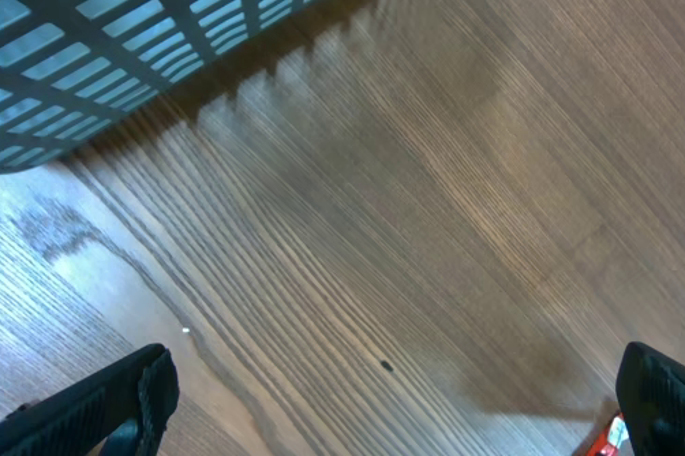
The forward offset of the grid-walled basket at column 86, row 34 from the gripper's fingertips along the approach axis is 12.2 cm.
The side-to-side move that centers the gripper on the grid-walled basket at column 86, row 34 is 12.7 cm to the left.
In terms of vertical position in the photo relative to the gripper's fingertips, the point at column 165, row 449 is further down.
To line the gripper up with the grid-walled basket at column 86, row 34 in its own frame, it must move 5.8 cm up.
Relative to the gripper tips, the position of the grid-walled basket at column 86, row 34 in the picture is higher.
